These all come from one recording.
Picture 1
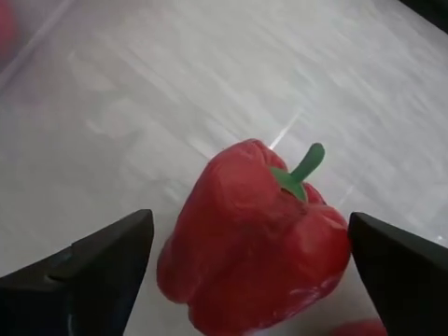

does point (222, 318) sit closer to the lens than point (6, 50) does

Yes.

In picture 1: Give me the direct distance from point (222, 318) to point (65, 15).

18.5 centimeters.

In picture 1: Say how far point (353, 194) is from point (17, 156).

18.5 centimeters.

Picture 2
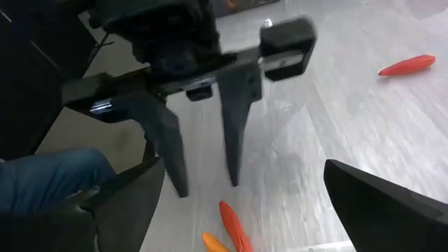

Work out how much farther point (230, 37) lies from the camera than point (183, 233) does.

19.3 centimeters.

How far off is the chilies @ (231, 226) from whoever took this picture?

18.6 centimeters.

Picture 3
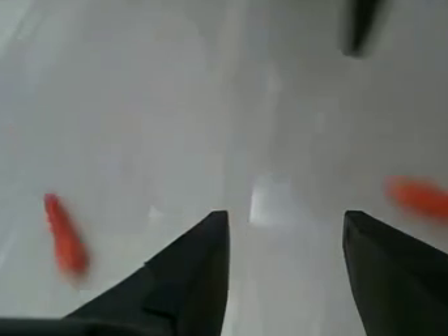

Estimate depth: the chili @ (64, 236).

24.0 centimeters.

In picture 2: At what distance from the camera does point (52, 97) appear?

195.2 centimeters.

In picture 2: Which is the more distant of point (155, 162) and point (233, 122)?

Point (233, 122).

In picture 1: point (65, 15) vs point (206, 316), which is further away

Point (65, 15).

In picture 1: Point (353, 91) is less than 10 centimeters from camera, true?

No.

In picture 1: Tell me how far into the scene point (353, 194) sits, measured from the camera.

15.9 centimeters.

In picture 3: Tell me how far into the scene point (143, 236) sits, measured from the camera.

23.5 centimeters.

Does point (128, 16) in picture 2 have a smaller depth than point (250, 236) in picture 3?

Yes.

